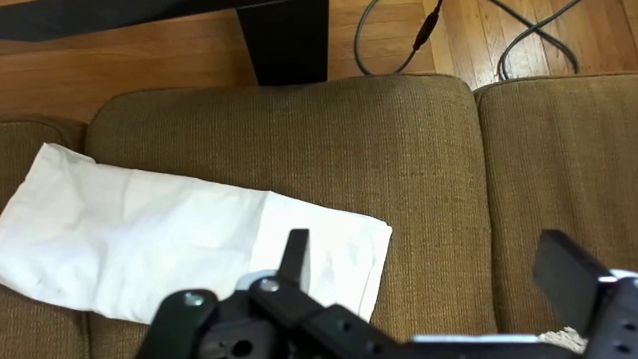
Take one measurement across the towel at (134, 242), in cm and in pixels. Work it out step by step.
Physical span: about 45.9 cm
Opposite edges: (2, 213), (377, 295)
Apparent span = sqrt((377 - 2)^2 + (295 - 213)^2) = 384 px
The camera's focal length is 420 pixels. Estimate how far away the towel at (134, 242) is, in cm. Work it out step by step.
Distance = focal length * physical span / apparent span = 420 * 45.9 / 384 = 50.2 cm
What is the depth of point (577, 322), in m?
0.131
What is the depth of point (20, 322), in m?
0.504
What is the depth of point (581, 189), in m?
0.564
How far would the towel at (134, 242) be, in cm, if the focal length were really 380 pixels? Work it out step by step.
Distance = focal length * physical span / apparent span = 380 * 45.9 / 384 = 45.4 cm
